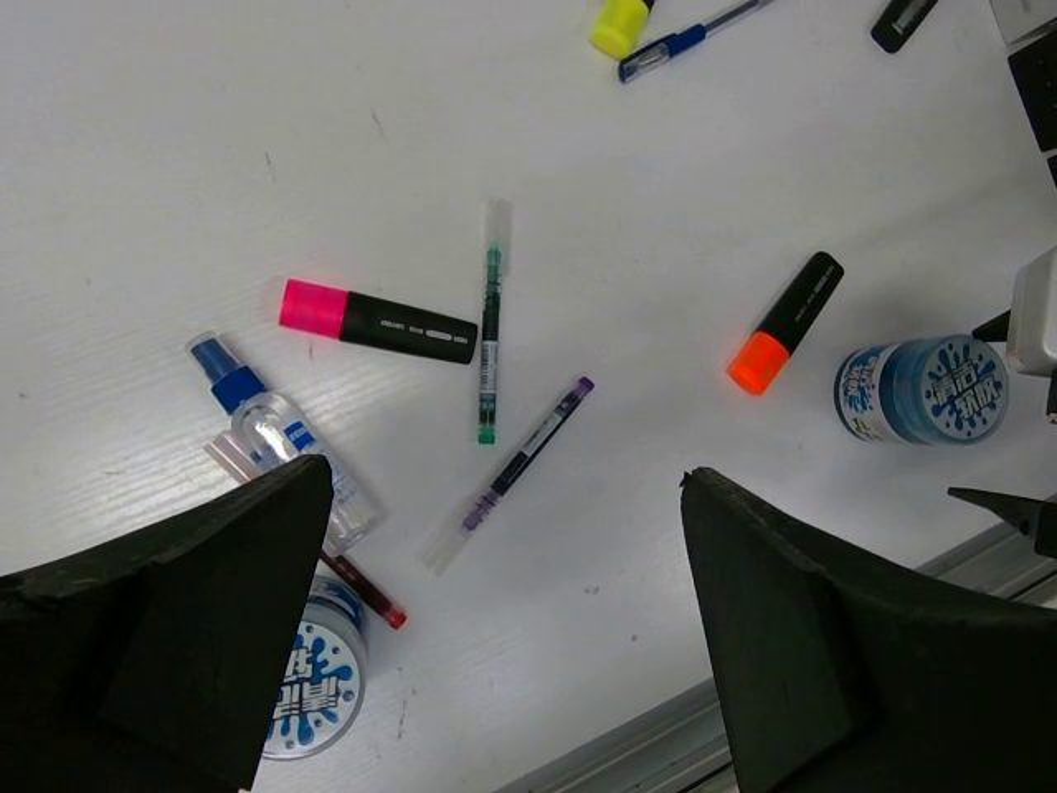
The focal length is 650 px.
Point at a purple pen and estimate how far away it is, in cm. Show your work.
Pixel: (446, 546)
Opposite edges: (429, 565), (584, 376)
Size in pixels = √((584 − 429)² + (565 − 376)²) = 244 px
True size ≈ 14.0 cm
Distance = focal length × true size ÷ size in pixels = 650 × 14.0 ÷ 244 = 37.3 cm
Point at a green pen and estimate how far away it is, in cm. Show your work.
Pixel: (497, 210)
Opposite edges: (489, 443), (499, 201)
Size in pixels = √((499 − 489)² + (443 − 201)²) = 242 px
True size ≈ 14.2 cm
Distance = focal length × true size ÷ size in pixels = 650 × 14.2 ÷ 242 = 38.1 cm
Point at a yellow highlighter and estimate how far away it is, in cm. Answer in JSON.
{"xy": [621, 25], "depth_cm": 38.4}
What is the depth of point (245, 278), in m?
0.35
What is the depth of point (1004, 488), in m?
0.46
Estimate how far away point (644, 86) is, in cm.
40.3
